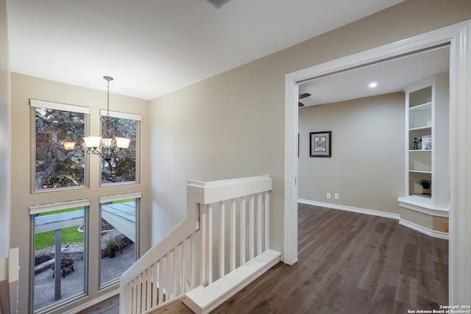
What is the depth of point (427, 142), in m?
3.377
